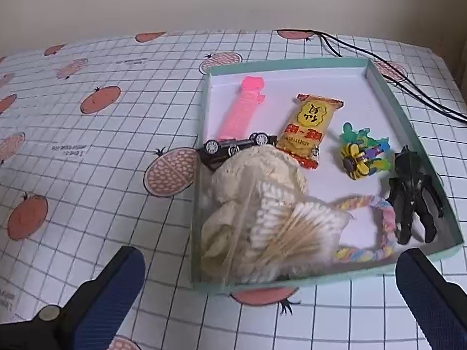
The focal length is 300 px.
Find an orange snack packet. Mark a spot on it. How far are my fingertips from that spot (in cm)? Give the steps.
Where the fingertips would meet: at (269, 242), depth ≈ 12.9 cm
Orange snack packet: at (308, 128), depth ≈ 31.2 cm
Forward = object depth - fingertip depth = 31.2 - 12.9 = 18.3 cm
Right of the fingertips ≈ 4.2 cm
Down from the fingertips ≈ -6.9 cm
Straight-line distance = √(forward² + right² + down²) = √(18.3² + 4.2² + (-6.9)²) = 20.0 cm
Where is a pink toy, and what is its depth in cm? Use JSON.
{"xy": [242, 107], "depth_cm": 34.2}
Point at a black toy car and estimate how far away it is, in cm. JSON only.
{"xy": [235, 148], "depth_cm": 26.1}
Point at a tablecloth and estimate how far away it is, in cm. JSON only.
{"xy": [64, 157], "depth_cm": 34.0}
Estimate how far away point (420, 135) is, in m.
0.340
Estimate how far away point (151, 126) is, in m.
0.370
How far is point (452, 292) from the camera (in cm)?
7.1
